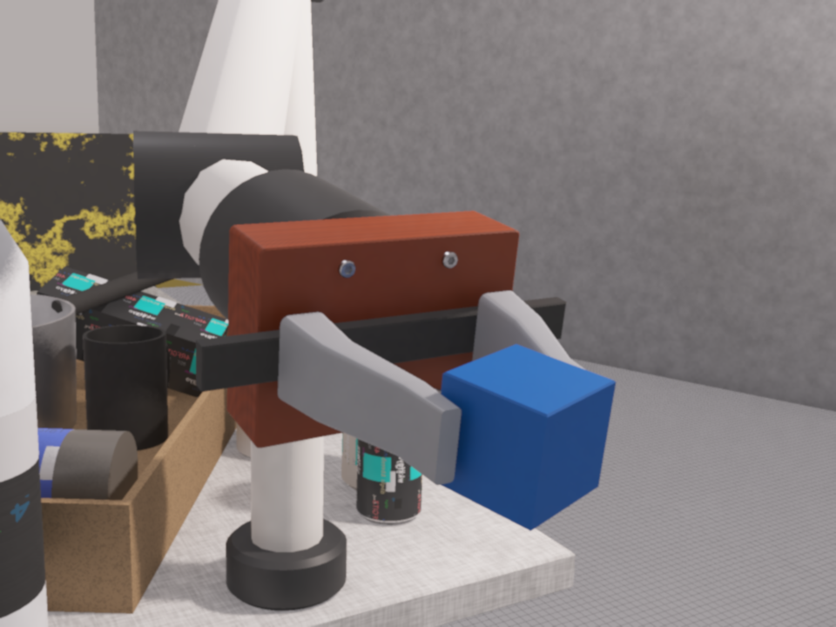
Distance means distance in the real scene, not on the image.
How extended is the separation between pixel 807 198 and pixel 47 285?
119.07 inches

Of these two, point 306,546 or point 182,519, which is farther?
point 182,519

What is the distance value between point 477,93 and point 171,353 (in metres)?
3.352

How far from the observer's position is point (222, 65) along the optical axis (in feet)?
1.499

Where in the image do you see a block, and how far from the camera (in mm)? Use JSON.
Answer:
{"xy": [528, 433], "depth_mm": 208}

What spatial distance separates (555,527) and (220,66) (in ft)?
6.954

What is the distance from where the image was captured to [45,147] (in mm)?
1565

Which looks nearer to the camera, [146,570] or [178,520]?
[146,570]

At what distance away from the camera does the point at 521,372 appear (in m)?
0.225

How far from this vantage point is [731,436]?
3.154 metres

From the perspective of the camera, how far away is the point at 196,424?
30.49 inches

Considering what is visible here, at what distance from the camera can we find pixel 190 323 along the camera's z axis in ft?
3.421

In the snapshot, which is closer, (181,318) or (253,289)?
(253,289)

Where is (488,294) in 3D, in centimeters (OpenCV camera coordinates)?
(2.1, -0.6, 28.5)

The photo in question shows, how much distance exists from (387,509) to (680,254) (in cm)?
319.2

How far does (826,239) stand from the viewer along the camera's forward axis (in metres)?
3.393

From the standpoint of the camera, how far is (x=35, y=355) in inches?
34.00

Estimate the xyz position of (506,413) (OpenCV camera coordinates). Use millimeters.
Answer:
(20, 22, 211)
